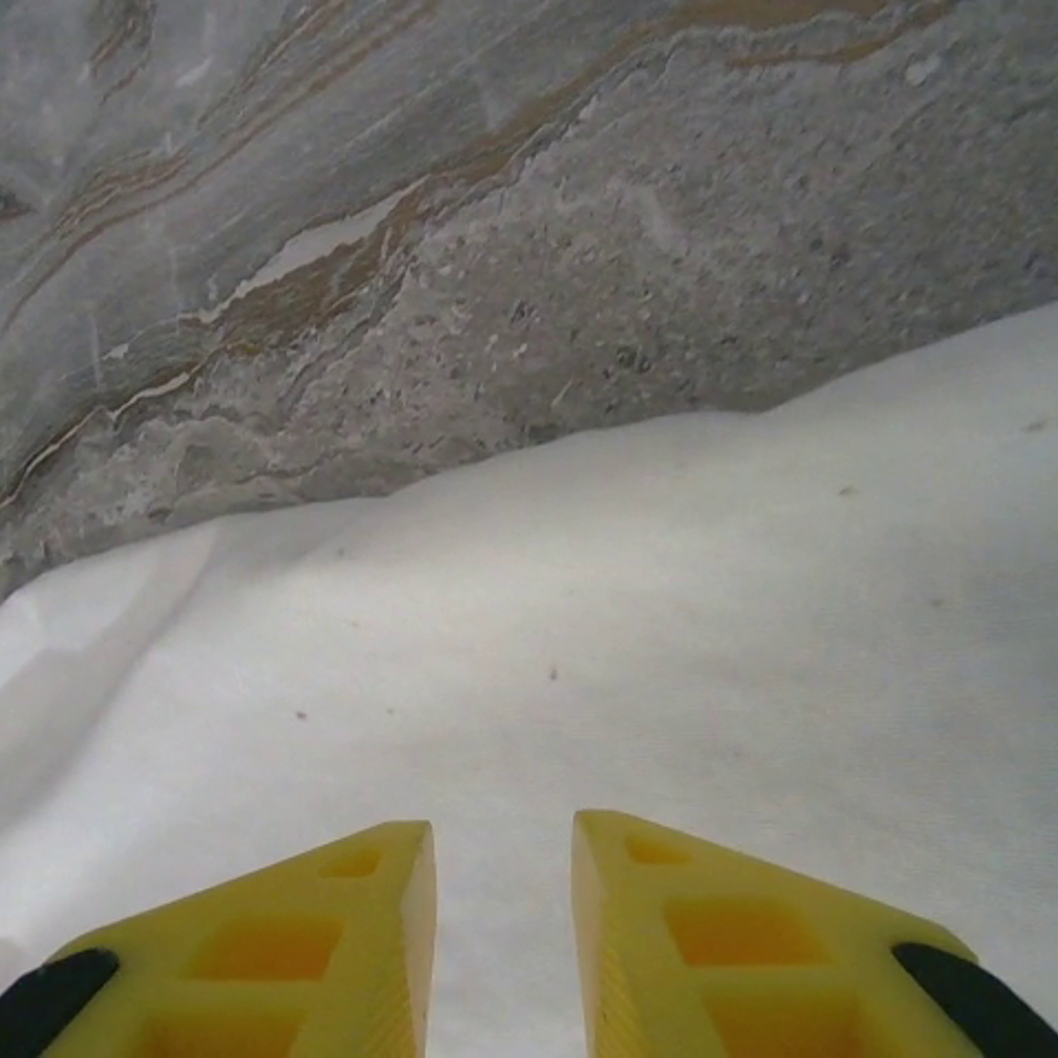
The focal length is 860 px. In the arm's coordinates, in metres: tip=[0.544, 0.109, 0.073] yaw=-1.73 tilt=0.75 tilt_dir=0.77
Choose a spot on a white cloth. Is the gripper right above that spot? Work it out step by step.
White cloth: pixel (860, 633)
Where the gripper would land: (700, 747)
Error right in the picture ≈ 0.024 m
Error up in the picture ≈ 0.020 m
Picture right, in the arm's axes = (cos(yaw), sin(yaw)) = (cos(-1.73), sin(-1.73)) = (-0.159, -0.987)
Picture up, in the arm's axes = (-sin(yaw), cos(yaw)) = (0.987, -0.159)
Move = error right × picture right + error up × picture up = 0.024 × (-0.159, -0.987) + 0.020 × (0.987, -0.159) = (0.016, -0.027) m
New position = tip + move = (0.544, 0.109) + (0.016, -0.027) = (0.560, 0.082) m
Length of the move = √(0.016² + (-0.027)²) = 0.031 m
Lined up (within 0.02 m)? 0.031 ≥ 0.02, so no
